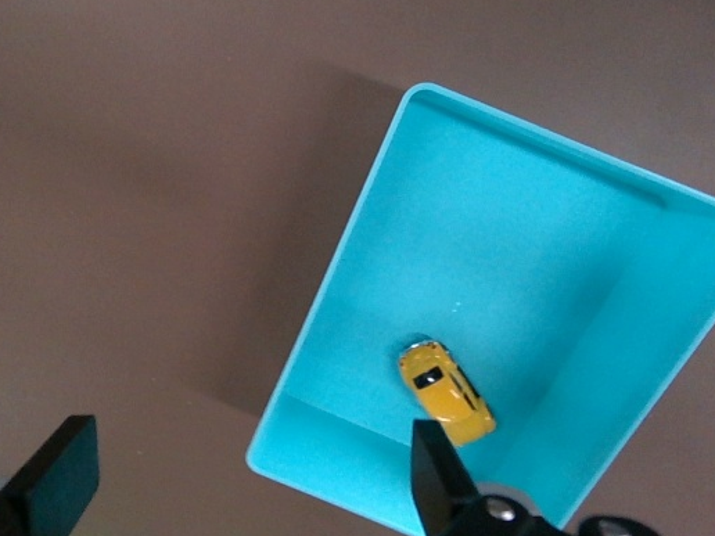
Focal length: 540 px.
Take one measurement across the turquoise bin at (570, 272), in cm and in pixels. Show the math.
Actual size: about 25.3 cm
Edges: (330, 266), (651, 407)
Apparent size = sqrt((651 - 330)^2 + (407 - 266)^2) = 351 px
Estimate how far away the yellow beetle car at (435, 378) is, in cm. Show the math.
Actual size: about 9.7 cm
Edges: (411, 345), (478, 438)
Apparent size = sqrt((478 - 411)^2 + (438 - 345)^2) = 115 px
Distance = focal length * actual size / apparent size = 540 * 9.7 / 115 = 45.5 cm
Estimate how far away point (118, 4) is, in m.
0.431
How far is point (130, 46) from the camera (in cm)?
43.9
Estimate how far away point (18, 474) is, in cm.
11.8
